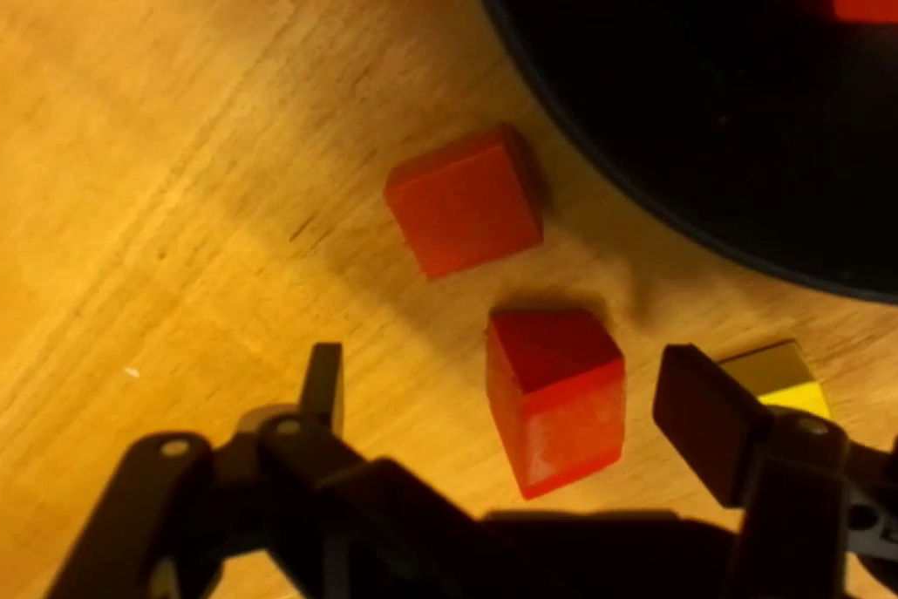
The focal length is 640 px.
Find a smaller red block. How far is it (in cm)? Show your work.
Pixel: (464, 214)
Edge pixels: (447, 145), (491, 261)
Apparent span = √((491 - 447)² + (261 - 145)²) = 124 px
Physical span ≈ 3.1 cm
Depth = focal length · physical span / apparent span = 640 · 3.1 / 124 = 16.0 cm
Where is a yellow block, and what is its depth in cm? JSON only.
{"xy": [773, 370], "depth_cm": 17.8}
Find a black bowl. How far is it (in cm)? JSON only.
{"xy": [704, 166], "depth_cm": 11.3}
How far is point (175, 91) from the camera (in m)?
0.17
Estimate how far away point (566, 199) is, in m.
0.17
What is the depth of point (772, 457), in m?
0.10
